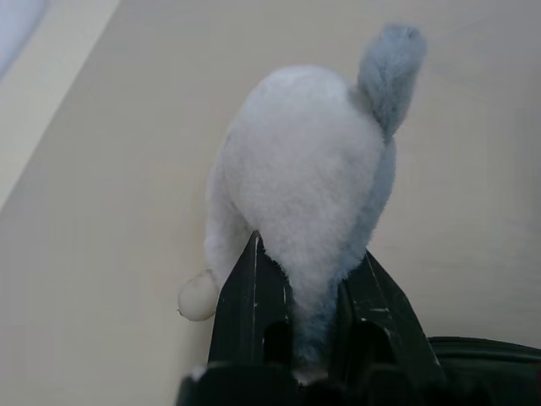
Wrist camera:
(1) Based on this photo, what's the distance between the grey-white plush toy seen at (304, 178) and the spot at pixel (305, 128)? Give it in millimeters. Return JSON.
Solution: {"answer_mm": 12}
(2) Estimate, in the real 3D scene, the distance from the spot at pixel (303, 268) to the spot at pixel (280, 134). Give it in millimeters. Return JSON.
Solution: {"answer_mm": 32}
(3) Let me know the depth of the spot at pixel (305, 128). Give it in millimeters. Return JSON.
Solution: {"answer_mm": 74}
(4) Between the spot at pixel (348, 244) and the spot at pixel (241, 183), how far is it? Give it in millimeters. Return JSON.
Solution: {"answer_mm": 36}
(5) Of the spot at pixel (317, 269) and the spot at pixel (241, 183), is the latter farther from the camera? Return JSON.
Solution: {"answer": true}
